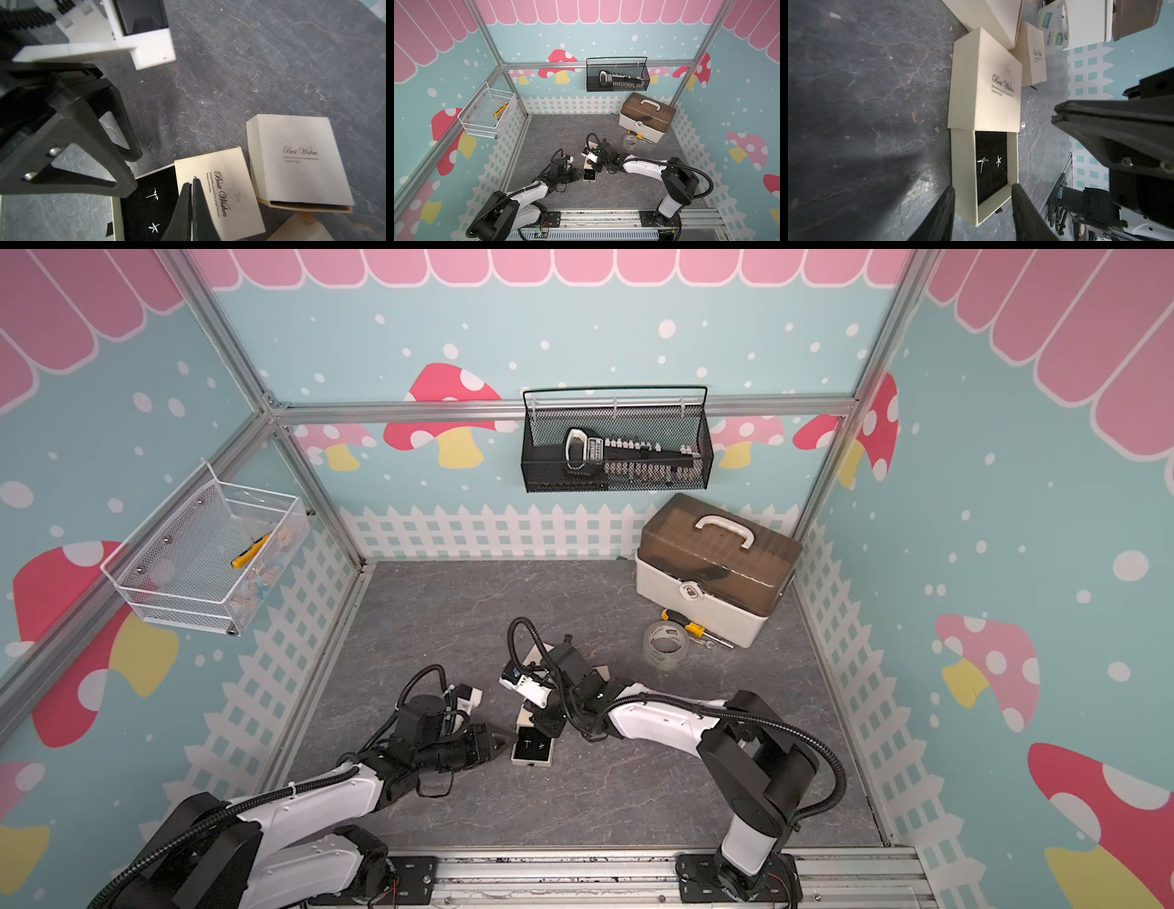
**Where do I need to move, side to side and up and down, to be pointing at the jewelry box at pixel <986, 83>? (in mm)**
Translate 4 mm right and 60 mm up.

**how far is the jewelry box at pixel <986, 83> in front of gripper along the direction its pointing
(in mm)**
Looks like 54 mm.

